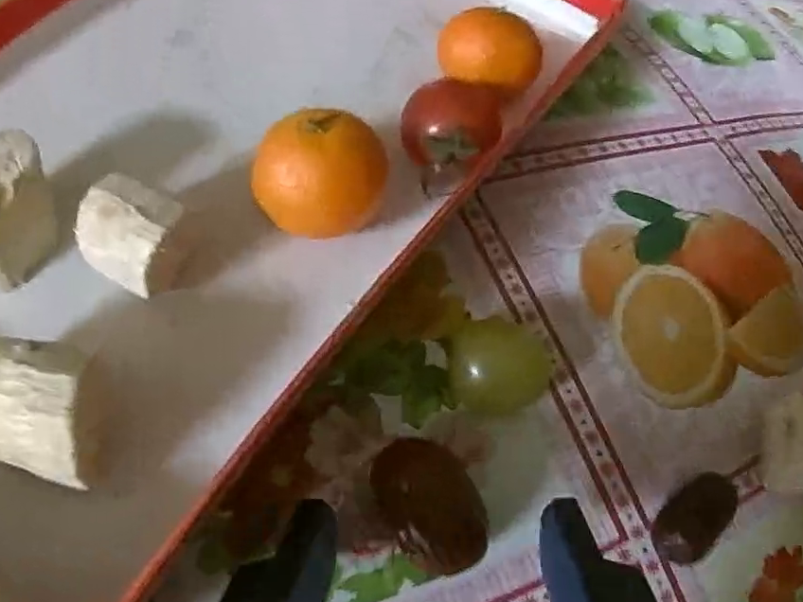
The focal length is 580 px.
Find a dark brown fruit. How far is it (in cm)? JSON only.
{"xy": [431, 504], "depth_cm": 12.0}
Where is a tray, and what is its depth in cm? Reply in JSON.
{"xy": [151, 59], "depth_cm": 17.6}
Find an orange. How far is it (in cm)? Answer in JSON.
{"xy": [320, 166], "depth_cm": 13.0}
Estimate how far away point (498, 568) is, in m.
0.132
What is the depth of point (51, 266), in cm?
13.5
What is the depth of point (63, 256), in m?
0.137
